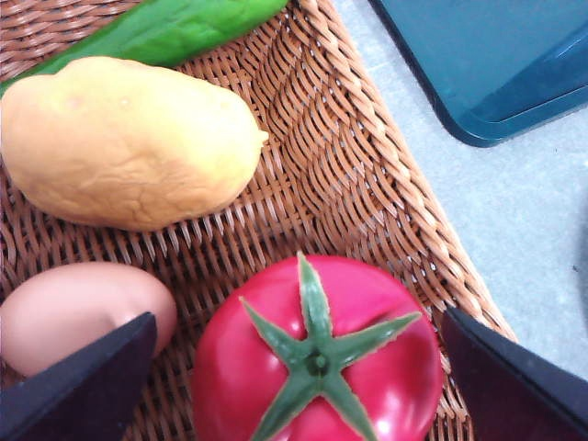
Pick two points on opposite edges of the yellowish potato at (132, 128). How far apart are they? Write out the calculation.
Actual size ≈ 6.2 cm
Endpoints: (118, 226), (142, 64)
Size in pixels = √((142 − 118)² + (226 − 64)²) = 164 px
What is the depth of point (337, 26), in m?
0.175
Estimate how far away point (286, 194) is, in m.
0.208
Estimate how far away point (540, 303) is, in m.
0.221
